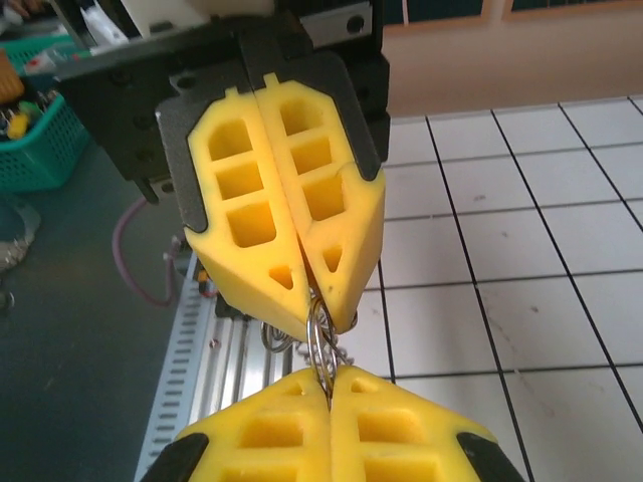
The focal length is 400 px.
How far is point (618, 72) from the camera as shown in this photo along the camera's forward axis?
0.631 m

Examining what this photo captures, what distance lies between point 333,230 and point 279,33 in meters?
0.060

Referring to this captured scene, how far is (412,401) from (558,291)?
410mm

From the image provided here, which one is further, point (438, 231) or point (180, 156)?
point (438, 231)

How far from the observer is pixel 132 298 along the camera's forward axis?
1.535ft

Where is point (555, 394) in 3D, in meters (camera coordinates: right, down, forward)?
(0.209, 0.133, 0.351)

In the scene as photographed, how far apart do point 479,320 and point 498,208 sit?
16.2 cm

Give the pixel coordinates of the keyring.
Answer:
[322, 346]

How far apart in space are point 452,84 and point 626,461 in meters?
0.547

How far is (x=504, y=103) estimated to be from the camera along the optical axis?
0.623 m

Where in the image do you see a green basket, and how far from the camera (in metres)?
(40,151), 0.550 metres

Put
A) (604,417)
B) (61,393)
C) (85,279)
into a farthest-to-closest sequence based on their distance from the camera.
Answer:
(85,279)
(61,393)
(604,417)

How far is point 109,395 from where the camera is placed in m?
0.397

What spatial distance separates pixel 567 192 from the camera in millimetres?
493

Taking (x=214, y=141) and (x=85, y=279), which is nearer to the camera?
(x=214, y=141)

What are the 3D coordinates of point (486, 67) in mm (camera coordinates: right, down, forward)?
(263, -282, 626)

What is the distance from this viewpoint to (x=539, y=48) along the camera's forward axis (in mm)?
604

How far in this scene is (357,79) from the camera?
5.50 inches

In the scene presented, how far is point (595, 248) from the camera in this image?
17.25 inches
